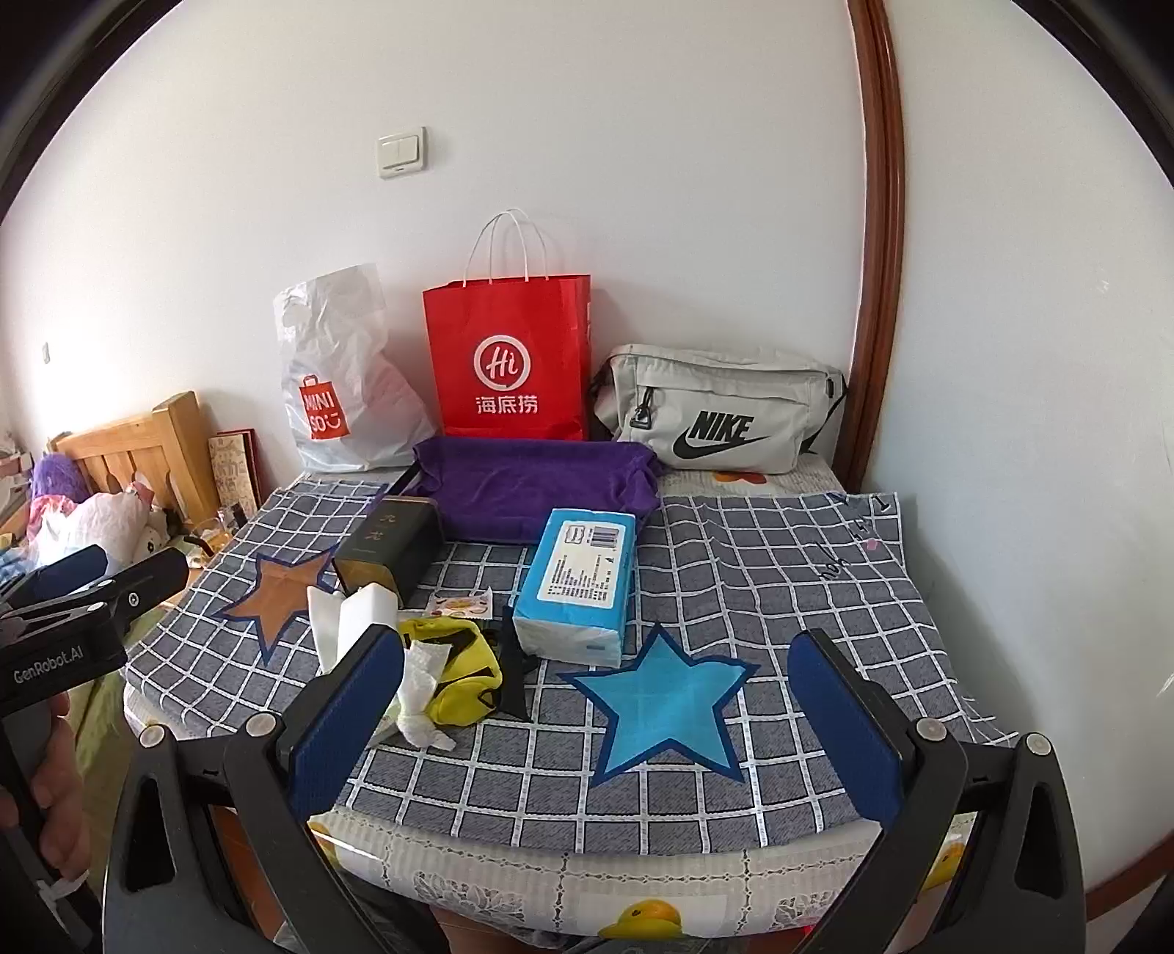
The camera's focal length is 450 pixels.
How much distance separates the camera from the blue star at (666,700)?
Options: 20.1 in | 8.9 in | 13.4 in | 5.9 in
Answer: 13.4 in
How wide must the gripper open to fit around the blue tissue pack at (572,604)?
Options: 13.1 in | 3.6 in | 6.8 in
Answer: 3.6 in
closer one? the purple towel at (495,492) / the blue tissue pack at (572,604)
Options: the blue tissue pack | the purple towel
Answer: the blue tissue pack
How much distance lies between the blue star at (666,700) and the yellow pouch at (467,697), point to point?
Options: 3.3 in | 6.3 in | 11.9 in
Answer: 6.3 in
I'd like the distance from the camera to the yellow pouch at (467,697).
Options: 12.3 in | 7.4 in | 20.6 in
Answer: 12.3 in
